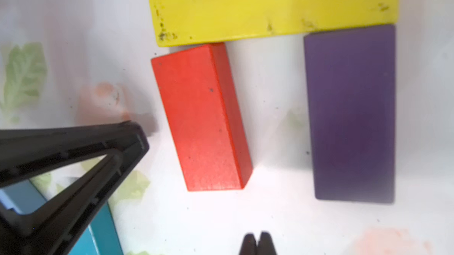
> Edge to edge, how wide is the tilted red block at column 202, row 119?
Approximately 3.1cm
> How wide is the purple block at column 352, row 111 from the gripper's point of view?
Approximately 2.8cm
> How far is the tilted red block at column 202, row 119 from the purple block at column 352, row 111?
Approximately 5.8cm
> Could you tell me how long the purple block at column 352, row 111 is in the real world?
Approximately 5.9cm
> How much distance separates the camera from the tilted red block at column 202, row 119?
Approximately 10.6cm
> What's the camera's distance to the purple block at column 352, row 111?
Approximately 8.8cm
